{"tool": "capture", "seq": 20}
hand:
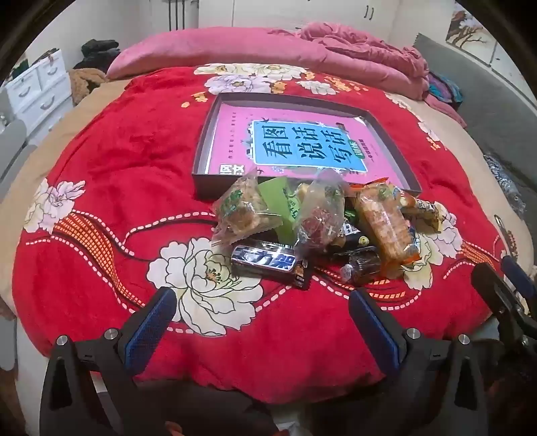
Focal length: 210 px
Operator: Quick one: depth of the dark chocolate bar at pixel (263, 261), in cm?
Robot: The camera is 17.6 cm from the dark chocolate bar at pixel (263, 261).
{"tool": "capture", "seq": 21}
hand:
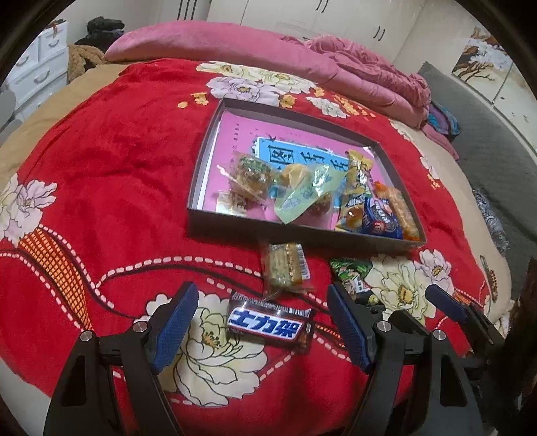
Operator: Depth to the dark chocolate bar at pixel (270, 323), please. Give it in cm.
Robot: 14.3 cm, roughly.
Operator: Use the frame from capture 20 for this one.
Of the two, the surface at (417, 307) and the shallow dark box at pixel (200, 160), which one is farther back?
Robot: Probably the shallow dark box at pixel (200, 160).
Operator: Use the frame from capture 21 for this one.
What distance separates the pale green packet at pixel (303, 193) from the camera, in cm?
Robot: Estimated at 18.9 cm.
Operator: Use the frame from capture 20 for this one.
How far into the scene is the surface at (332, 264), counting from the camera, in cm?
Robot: About 19.6 cm.
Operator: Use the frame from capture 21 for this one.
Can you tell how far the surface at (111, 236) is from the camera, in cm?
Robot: Roughly 14.6 cm from the viewpoint.
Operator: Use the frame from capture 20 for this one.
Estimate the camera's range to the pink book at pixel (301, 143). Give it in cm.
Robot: 28.8 cm from the camera.
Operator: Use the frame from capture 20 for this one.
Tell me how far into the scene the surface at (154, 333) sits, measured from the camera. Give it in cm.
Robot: 7.8 cm from the camera.
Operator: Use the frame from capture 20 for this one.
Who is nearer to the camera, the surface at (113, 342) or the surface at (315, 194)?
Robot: The surface at (113, 342) sits closer.
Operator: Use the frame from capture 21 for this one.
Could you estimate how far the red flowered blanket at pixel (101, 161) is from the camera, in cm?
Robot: That's 18.7 cm.
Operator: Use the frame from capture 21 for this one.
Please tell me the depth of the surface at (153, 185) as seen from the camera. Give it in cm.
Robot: Somewhere near 19.3 cm.
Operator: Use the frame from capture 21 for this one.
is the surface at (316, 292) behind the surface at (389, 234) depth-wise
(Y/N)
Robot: N
